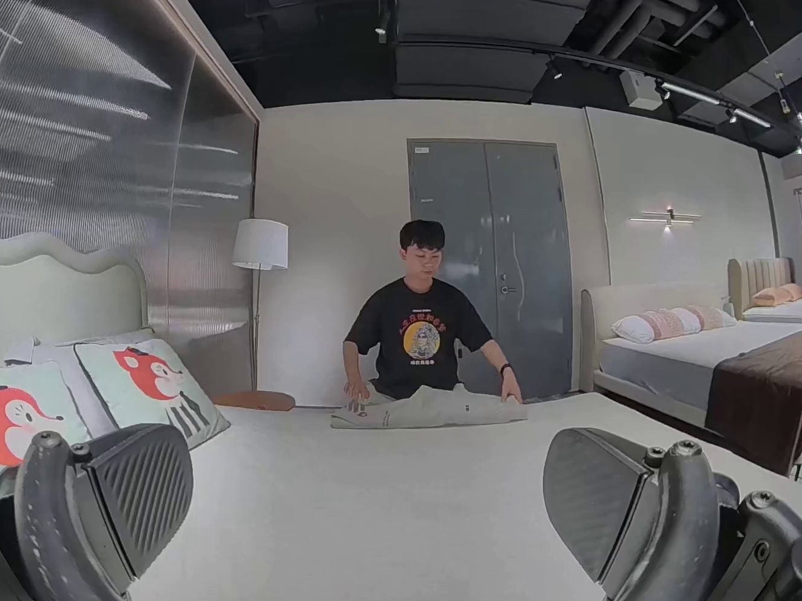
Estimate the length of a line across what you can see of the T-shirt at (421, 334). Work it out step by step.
Actual size ~ 50.5 cm
Endpoints: (376, 364), (470, 304)
Apparent size = sqrt((470 - 376)**2 + (364 - 304)**2) = 112 px
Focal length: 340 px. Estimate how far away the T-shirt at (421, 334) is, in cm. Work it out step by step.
Depth = focal length * actual size / apparent size = 340 * 50.5 / 112 = 153.3 cm
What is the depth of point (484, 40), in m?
2.119
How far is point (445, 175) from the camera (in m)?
2.908
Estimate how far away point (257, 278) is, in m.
2.879
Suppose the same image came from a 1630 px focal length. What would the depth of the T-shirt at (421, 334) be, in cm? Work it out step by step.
Depth = focal length * actual size / apparent size = 1630 * 50.5 / 112 = 735.0 cm
